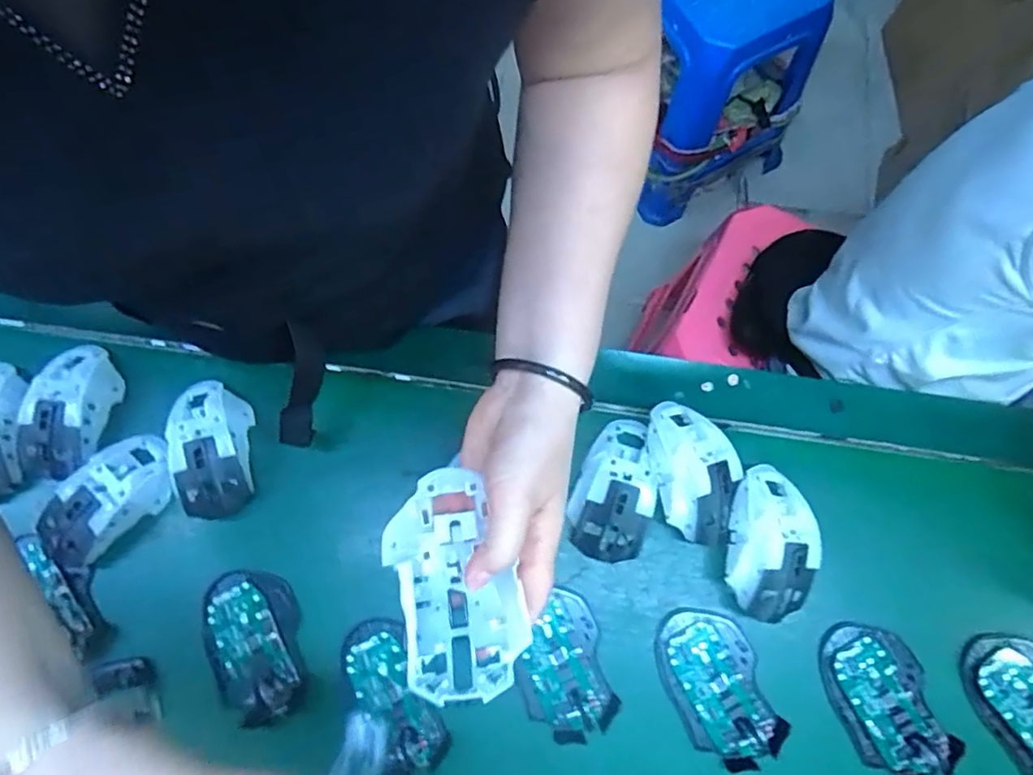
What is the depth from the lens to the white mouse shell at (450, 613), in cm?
33.0
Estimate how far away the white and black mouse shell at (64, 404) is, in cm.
51.8
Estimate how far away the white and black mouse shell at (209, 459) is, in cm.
50.8
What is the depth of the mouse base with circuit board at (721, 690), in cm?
47.2
